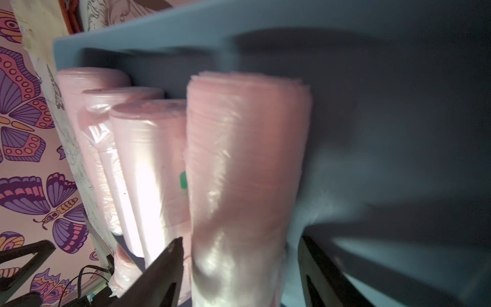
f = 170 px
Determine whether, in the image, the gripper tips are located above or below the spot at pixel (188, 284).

above

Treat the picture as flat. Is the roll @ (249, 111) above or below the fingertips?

above

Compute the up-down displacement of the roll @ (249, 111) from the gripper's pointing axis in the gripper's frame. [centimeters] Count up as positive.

7.5

